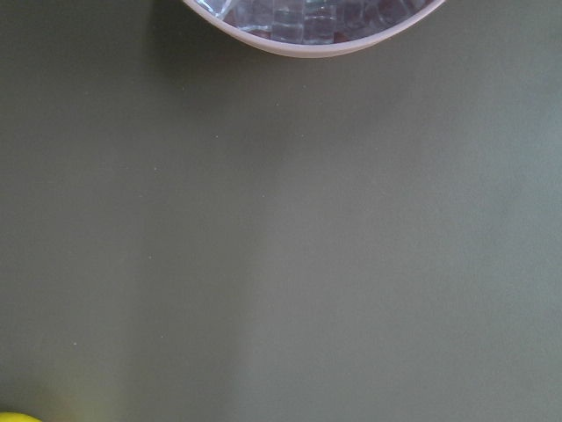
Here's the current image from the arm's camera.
I'd like the distance from the camera to point [337, 35]. [centimeters] Just the number. Answer: 25.0
Work out how far point [283, 84] is from point [337, 35]. [centimeters] Just the number. Answer: 6.8
what is distance of point [350, 107] to the camera
[centimeters] Just the number. Answer: 30.7
